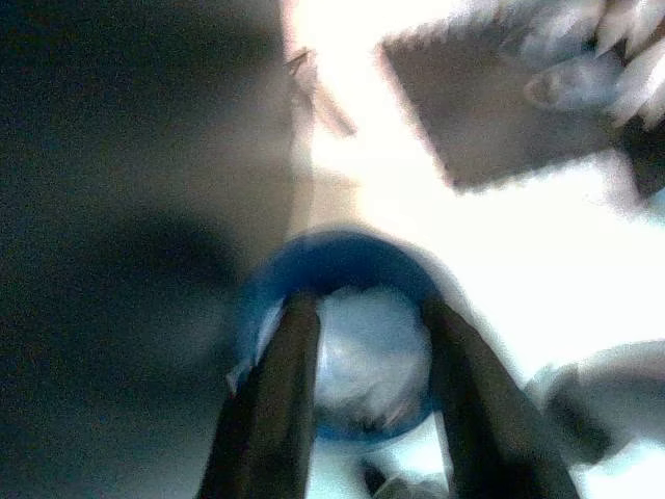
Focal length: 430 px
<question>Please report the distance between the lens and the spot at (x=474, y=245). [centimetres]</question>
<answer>The spot at (x=474, y=245) sits about 84.7 centimetres away.</answer>
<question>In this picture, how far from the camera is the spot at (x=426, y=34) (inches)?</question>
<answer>The spot at (x=426, y=34) sits about 44.5 inches away.</answer>
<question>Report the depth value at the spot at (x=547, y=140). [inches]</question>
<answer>Around 38.1 inches.</answer>
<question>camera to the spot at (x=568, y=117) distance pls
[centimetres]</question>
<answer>Around 100.2 centimetres.</answer>
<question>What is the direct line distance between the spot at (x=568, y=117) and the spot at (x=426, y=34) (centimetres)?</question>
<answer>That's roughly 42.7 centimetres.</answer>
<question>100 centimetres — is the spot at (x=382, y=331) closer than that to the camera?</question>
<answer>yes</answer>
